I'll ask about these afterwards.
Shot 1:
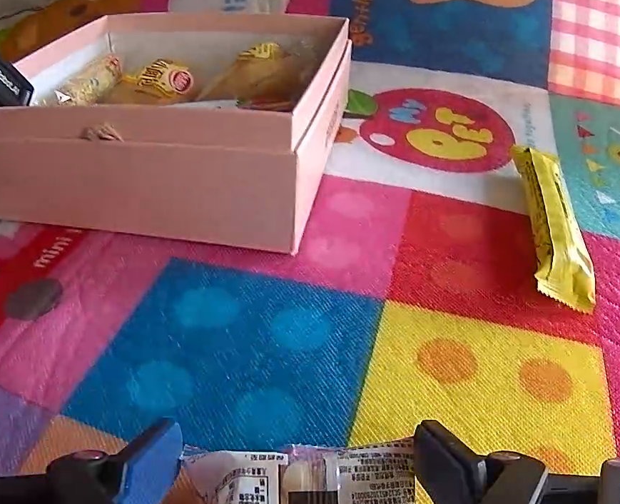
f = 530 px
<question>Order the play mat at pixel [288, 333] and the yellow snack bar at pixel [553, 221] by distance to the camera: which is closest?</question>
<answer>In this photo, of the play mat at pixel [288, 333] and the yellow snack bar at pixel [553, 221], the one closer to the camera is the play mat.</answer>
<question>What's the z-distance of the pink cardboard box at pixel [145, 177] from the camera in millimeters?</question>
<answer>From the viewpoint of this photo, the pink cardboard box at pixel [145, 177] is 232 mm away.</answer>
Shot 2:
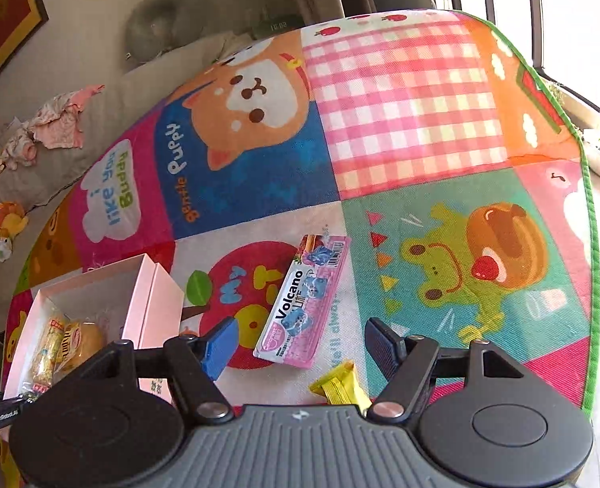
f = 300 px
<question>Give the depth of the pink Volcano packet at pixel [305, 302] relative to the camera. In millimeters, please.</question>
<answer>The distance between the lens and the pink Volcano packet at pixel [305, 302] is 223 mm.</answer>
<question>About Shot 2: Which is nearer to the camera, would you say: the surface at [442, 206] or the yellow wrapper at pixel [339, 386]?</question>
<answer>Between the surface at [442, 206] and the yellow wrapper at pixel [339, 386], the one closer to the camera is the yellow wrapper at pixel [339, 386].</answer>
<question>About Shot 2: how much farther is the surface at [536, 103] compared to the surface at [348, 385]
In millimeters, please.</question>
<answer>The surface at [536, 103] is farther from the camera than the surface at [348, 385] by 64 mm.</answer>
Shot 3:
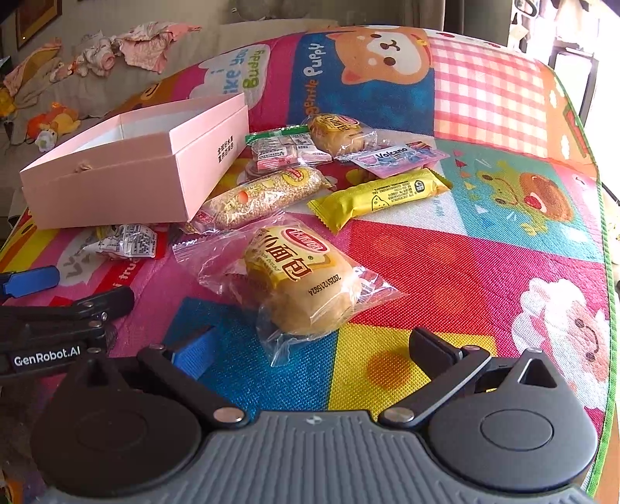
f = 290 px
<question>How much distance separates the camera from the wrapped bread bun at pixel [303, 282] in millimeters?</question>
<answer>From the viewpoint of this photo, the wrapped bread bun at pixel [303, 282] is 136 mm away.</answer>
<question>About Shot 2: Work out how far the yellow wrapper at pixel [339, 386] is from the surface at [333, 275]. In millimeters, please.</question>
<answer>Measured in 3D, the distance from the yellow wrapper at pixel [339, 386] to the surface at [333, 275] is 87 mm.</answer>
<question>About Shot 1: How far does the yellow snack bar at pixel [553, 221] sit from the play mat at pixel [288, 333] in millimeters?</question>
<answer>Going straight from the play mat at pixel [288, 333] to the yellow snack bar at pixel [553, 221] covers 142 mm.</answer>
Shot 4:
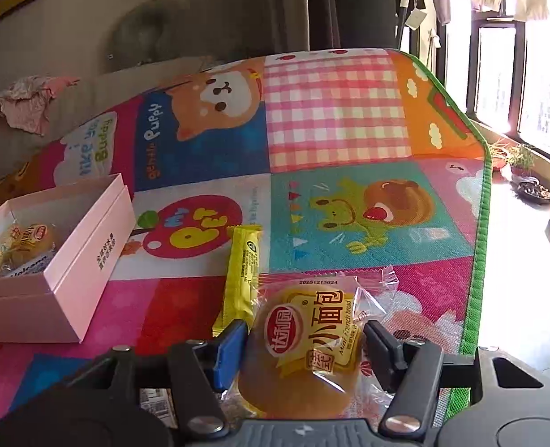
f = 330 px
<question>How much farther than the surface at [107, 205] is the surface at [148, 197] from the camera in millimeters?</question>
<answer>Along the depth axis, the surface at [148, 197] lies beyond the surface at [107, 205] by 138 mm.</answer>
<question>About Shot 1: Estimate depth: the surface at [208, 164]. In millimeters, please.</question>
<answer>From where the picture was taken, the surface at [208, 164] is about 223 mm away.</answer>
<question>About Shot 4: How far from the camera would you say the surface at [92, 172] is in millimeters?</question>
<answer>The surface at [92, 172] is at a depth of 465 mm.</answer>
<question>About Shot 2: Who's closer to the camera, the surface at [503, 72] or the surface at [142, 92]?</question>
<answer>Depth-wise, of the surface at [503, 72] and the surface at [142, 92], the nearer is the surface at [503, 72].</answer>
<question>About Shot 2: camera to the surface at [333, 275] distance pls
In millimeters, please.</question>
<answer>The distance from the camera to the surface at [333, 275] is 232 mm.</answer>
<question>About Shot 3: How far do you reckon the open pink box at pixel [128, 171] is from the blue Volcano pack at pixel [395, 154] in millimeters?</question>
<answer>The open pink box at pixel [128, 171] and the blue Volcano pack at pixel [395, 154] sit about 242 mm from each other.</answer>
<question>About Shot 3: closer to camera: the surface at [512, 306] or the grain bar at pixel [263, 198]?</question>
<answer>Of the grain bar at pixel [263, 198] and the surface at [512, 306], the one nearer the lens is the surface at [512, 306].</answer>
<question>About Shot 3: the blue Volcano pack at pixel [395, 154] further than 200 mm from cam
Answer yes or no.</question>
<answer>Yes.</answer>
